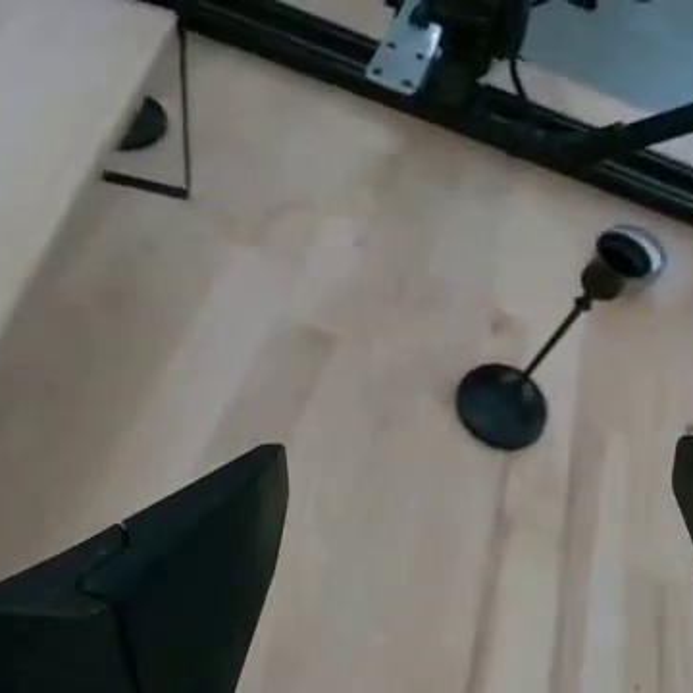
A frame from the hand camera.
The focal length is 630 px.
**What's the straight-line gap from fingertip to the white cup at (628, 251)? A rough figure will do.**
around 0.25 m

**To grab the holder at (526, 382), do I steer left or right?**
right

**Tell me whether the jaws would still fall short of the holder at (526, 382) once pushed 0.15 m along their axis. (Y/N)**
Y

